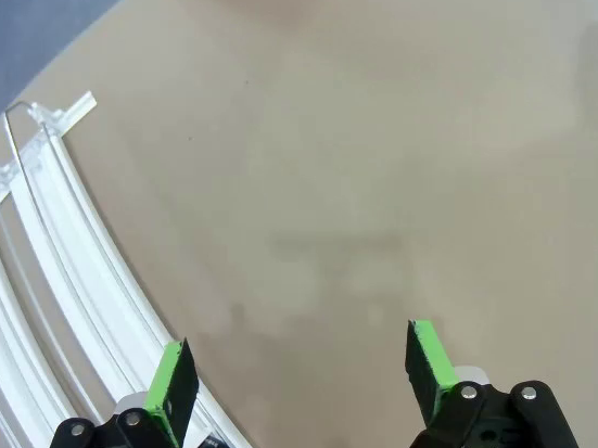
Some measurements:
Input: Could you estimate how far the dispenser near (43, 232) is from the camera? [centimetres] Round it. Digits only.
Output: 26
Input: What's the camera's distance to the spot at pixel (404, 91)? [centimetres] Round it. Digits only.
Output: 25
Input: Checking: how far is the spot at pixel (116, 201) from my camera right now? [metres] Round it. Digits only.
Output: 0.27
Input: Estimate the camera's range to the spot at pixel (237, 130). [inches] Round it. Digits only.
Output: 10
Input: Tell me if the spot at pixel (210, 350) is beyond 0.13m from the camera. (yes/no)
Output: yes
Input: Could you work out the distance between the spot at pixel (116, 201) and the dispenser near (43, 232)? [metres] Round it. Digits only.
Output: 0.07
